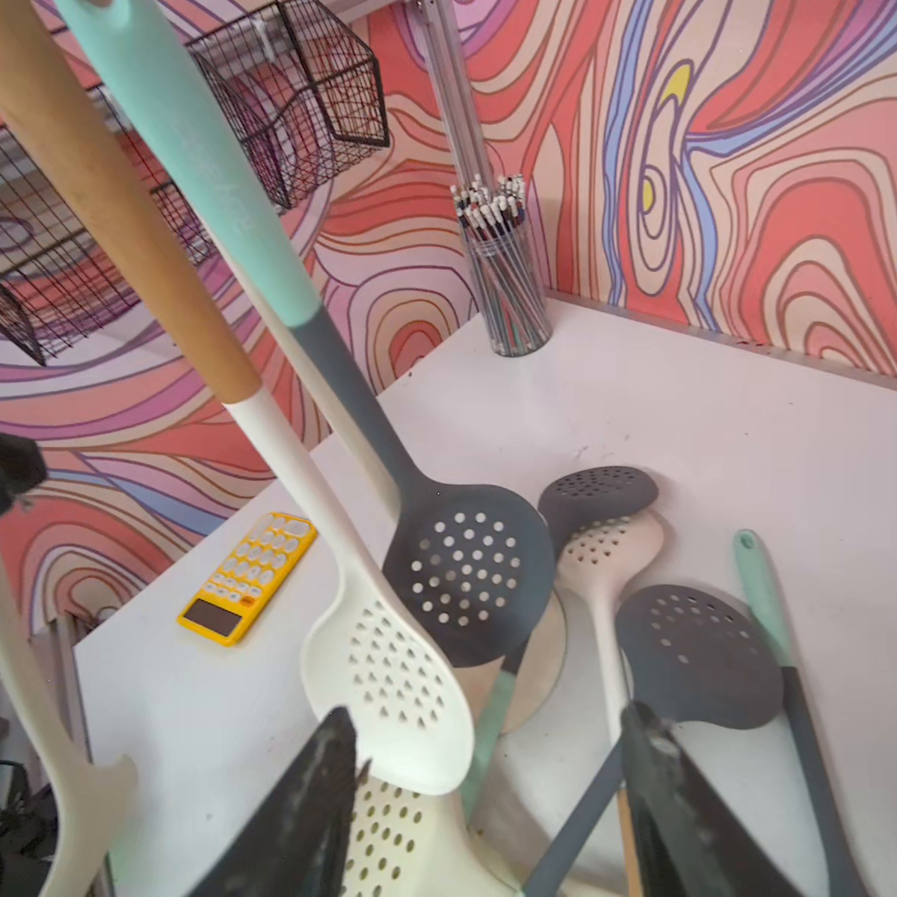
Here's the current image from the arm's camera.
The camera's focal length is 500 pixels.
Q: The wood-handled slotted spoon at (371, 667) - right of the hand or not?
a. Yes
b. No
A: b
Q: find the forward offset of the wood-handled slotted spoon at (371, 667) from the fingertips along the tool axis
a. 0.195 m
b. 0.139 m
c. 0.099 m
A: b
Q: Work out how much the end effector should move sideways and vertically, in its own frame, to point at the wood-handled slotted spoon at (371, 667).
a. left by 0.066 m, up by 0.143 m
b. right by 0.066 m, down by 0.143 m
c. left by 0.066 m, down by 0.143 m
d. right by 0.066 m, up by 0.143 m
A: c
